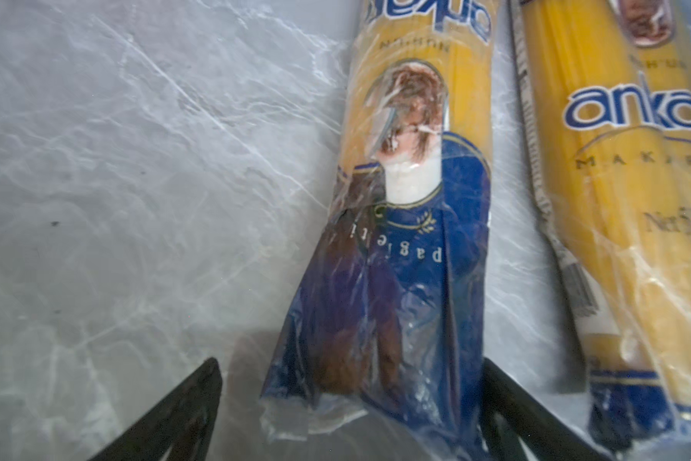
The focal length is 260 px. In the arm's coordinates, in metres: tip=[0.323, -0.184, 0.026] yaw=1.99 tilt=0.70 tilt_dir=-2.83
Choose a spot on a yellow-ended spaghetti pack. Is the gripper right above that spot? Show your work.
Yellow-ended spaghetti pack: pixel (624, 140)
Going straight down, the gripper lands at: (345, 375)
Offset right in the picture ≈ 0.107 m
Offset up in the picture ≈ 0.080 m
Picture right, in the arm's axes = (cos(yaw), sin(yaw)) = (cos(1.99), sin(1.99)) = (-0.407, 0.913)
Picture up, in the arm's axes = (-sin(yaw), cos(yaw)) = (-0.913, -0.407)
Move = offset right × picture right + offset up × picture up = 0.107 × (-0.407, 0.913) + 0.080 × (-0.913, -0.407) = (-0.117, 0.065) m
New position = tip + move = (0.323, -0.184) + (-0.117, 0.065) = (0.206, -0.119) m
Distance to move = √((-0.117)² + 0.065²) = 0.134 m
Lined up (within 0.02 m)? 0.134 ≥ 0.02, so no
